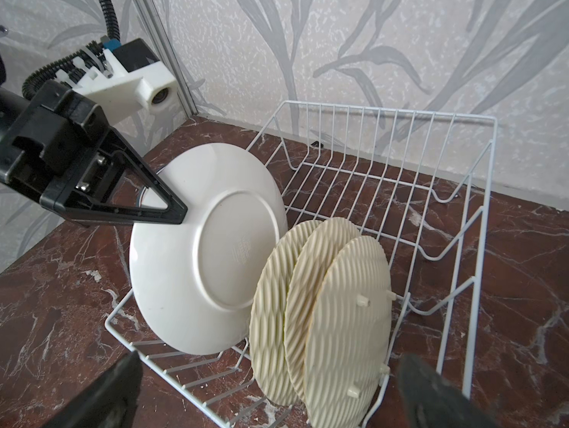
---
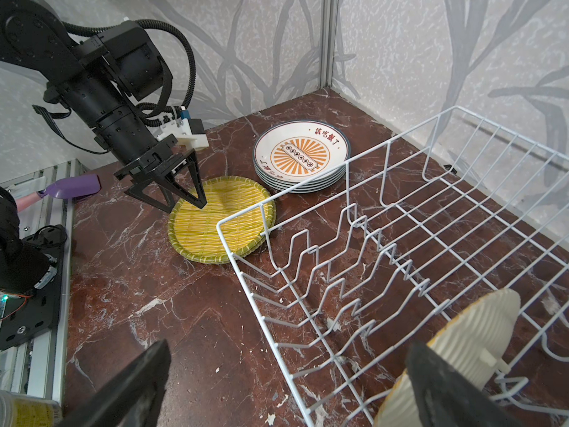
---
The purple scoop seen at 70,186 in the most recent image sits 50.1 cm from the camera.
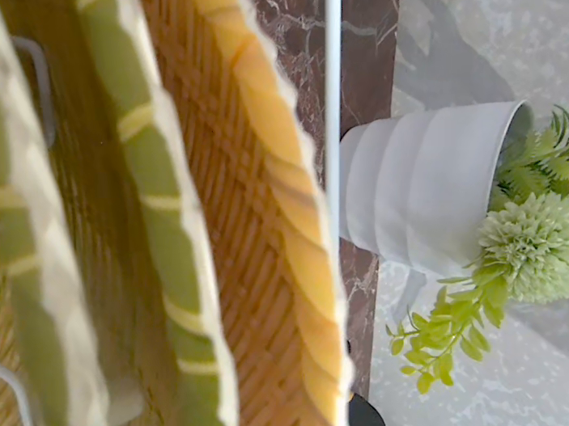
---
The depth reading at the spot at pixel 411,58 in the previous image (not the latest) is 51.4 cm.
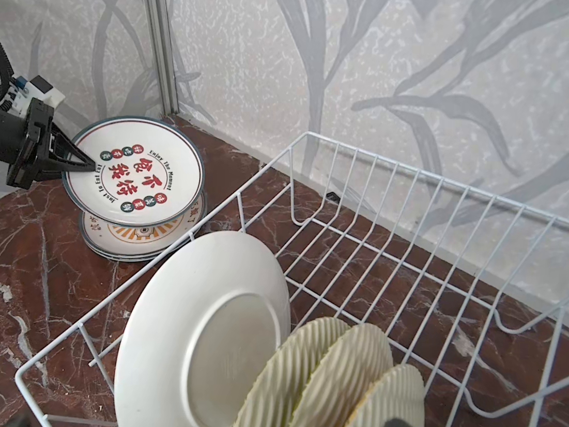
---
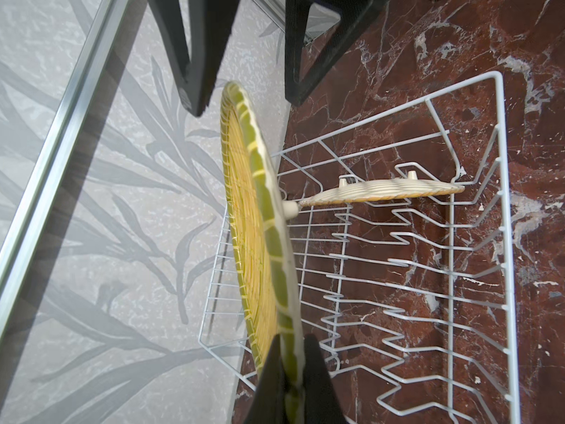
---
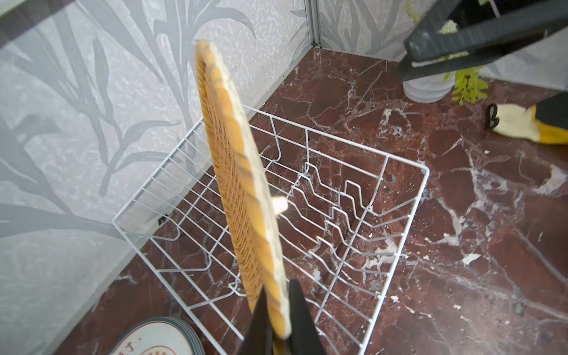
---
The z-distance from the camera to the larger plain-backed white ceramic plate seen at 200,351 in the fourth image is 25.1 cm.
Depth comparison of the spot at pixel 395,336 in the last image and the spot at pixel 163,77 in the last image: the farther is the spot at pixel 163,77 in the last image.
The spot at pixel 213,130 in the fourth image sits 77.5 cm from the camera.
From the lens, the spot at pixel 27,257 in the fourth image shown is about 45.7 cm away.
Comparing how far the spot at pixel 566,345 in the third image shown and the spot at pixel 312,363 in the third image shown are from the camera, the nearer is the spot at pixel 312,363 in the third image shown.
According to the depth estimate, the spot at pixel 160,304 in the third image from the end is 23.6 cm from the camera.
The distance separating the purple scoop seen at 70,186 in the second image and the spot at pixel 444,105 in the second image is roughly 78.6 cm.
